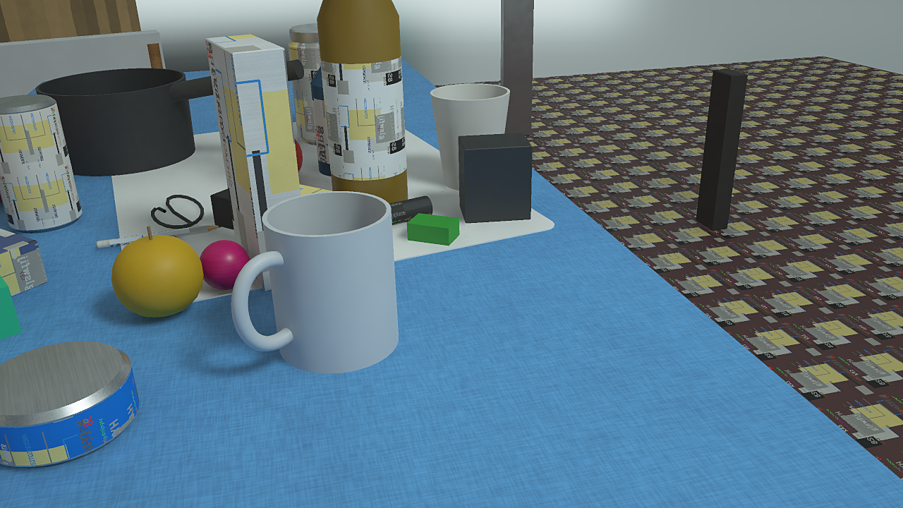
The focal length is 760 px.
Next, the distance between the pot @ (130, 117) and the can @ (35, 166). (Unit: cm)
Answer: 18.2
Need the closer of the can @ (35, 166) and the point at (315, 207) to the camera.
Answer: point at (315, 207)
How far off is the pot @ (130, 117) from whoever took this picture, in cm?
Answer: 87.4
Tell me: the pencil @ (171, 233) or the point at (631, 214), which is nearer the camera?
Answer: pencil @ (171, 233)
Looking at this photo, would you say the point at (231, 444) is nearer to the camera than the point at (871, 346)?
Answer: Yes.
